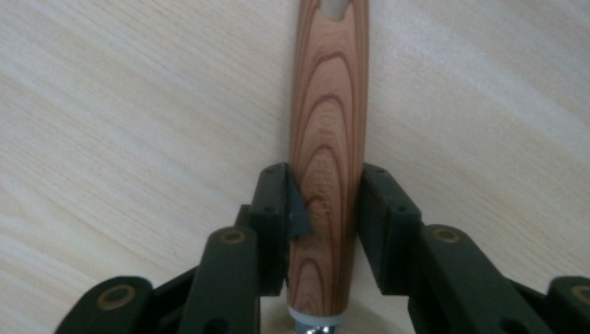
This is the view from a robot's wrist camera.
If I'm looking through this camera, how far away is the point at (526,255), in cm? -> 11.7 cm from the camera.
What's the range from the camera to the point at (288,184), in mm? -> About 88 mm.
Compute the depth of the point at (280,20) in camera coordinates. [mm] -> Close to 105 mm.
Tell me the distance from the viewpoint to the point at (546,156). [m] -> It's about 0.109 m away.
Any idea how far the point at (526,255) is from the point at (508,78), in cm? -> Looks like 6.9 cm.
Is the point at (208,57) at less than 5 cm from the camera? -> no
